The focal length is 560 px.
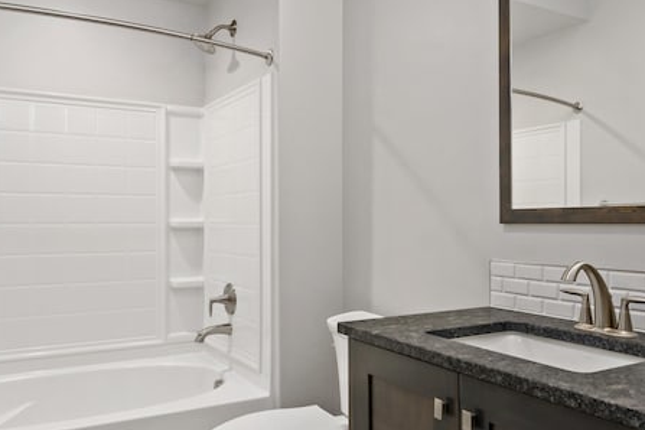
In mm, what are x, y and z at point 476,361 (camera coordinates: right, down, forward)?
(305, 290, 1101)

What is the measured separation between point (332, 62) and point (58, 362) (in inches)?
82.4

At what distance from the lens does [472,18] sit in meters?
1.95

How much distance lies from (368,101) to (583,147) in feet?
3.65

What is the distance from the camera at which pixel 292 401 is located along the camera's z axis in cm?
249

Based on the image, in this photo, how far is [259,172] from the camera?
261 cm

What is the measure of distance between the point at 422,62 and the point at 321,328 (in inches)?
49.1

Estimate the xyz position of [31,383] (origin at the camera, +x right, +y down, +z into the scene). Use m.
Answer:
(-1.45, 0.84, 2.70)

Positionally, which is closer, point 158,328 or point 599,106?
point 599,106

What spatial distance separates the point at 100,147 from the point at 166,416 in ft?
5.09

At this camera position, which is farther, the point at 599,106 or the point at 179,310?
the point at 179,310

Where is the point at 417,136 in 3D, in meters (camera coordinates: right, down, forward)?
(0.37, -0.31, 2.19)

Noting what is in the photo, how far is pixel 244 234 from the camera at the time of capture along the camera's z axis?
2.73 m

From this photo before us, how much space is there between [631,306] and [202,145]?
2476mm

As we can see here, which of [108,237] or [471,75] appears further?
[108,237]

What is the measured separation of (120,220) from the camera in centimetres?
308

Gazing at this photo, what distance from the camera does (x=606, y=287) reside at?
141cm

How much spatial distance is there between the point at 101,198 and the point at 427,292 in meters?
1.89

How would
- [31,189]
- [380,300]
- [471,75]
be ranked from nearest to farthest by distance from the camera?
1. [471,75]
2. [380,300]
3. [31,189]

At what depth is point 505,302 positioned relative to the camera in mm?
1779

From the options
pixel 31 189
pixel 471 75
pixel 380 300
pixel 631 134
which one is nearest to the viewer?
pixel 631 134

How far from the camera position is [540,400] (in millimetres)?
969

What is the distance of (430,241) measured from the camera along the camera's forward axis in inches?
83.4
